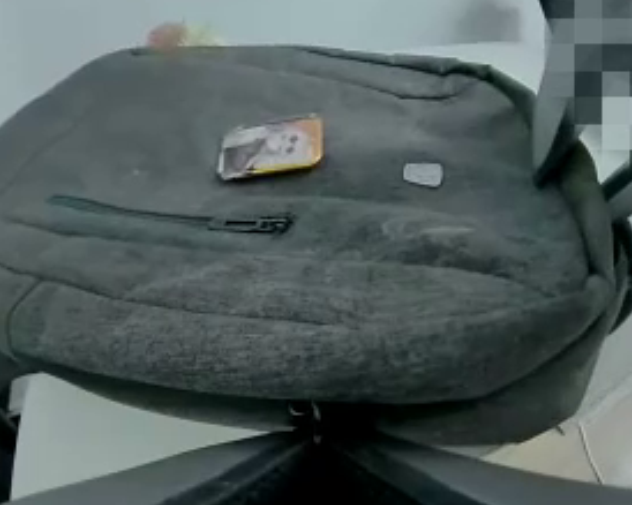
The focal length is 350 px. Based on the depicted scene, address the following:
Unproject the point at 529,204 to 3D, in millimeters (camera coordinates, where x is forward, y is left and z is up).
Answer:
(165, -112, 26)

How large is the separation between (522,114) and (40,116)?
1.195 ft

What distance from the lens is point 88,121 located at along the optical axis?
232 mm

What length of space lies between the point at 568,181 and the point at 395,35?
0.739 meters

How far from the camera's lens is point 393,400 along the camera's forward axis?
102 mm

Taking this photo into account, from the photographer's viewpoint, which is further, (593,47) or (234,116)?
(234,116)

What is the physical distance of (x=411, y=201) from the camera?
6.86 inches

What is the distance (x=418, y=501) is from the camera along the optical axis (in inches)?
2.35

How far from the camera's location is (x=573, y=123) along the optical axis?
0.492 ft

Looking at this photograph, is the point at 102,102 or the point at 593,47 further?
the point at 102,102

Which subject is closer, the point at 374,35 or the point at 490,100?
the point at 490,100

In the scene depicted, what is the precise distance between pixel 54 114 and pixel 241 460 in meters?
0.294

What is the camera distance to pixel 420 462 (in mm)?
77

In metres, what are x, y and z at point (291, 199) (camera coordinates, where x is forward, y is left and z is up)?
(0.181, 0.013, 0.028)

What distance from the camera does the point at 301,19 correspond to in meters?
0.646

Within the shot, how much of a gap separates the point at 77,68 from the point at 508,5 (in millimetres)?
1045

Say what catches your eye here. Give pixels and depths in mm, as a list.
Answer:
- small orange tag (268, 151): 209 mm

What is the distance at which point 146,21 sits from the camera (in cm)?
54.9
